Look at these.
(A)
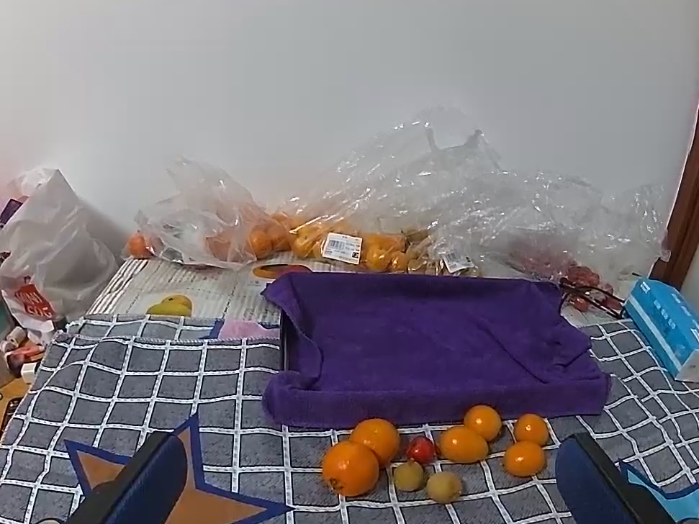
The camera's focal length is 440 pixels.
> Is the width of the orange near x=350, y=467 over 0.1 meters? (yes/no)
No
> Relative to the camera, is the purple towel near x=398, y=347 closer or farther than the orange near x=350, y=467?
farther
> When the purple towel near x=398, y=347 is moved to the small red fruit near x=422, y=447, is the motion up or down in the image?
down
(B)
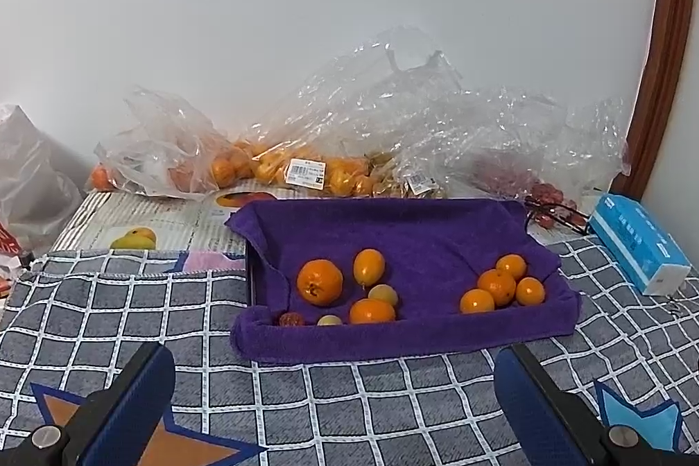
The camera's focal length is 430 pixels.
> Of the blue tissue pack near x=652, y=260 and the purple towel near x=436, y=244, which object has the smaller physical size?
blue tissue pack
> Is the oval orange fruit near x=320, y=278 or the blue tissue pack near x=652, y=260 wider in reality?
blue tissue pack
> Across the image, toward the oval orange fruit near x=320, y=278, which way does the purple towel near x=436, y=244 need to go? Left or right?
left
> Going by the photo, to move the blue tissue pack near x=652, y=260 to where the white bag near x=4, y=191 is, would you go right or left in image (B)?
left
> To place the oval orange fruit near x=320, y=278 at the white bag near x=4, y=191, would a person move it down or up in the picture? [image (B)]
up
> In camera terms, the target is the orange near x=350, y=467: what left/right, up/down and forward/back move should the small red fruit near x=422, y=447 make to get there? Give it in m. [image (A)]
0.057 left, 0.002 down, 0.042 back
